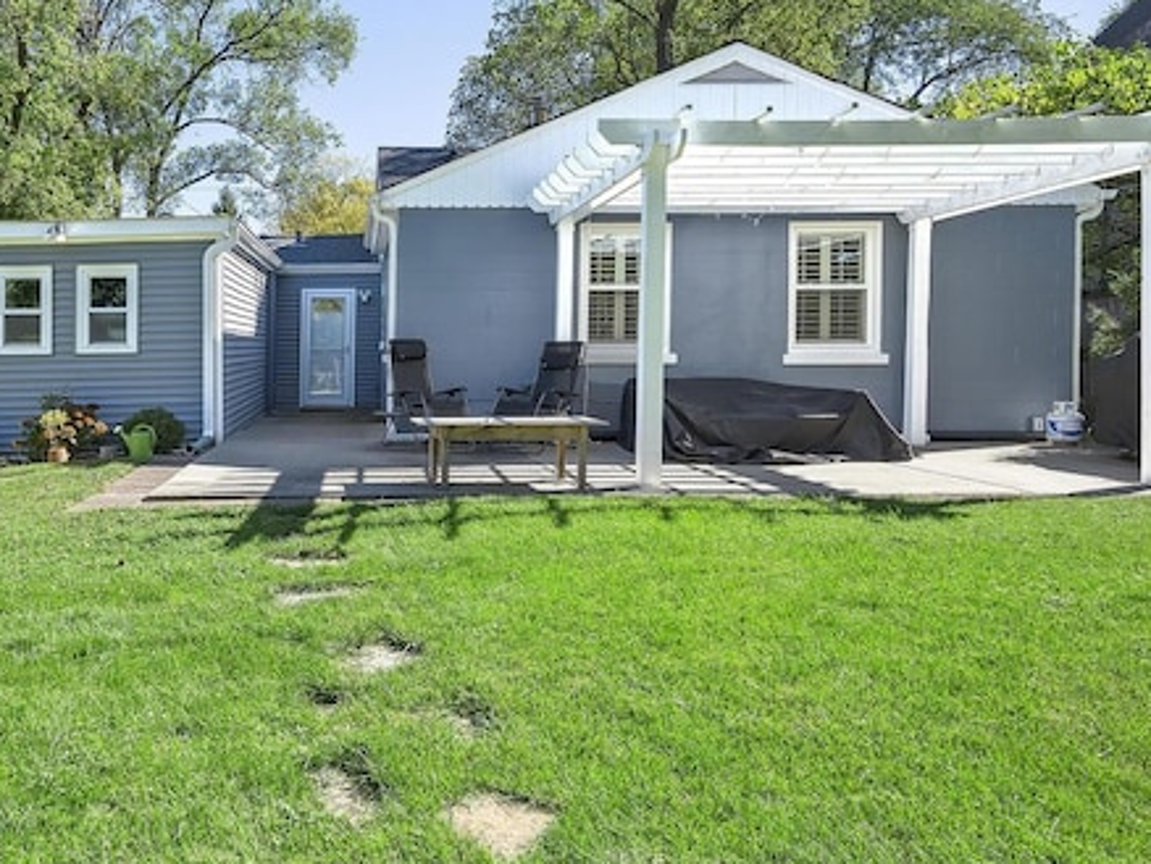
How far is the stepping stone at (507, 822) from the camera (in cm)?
240.0
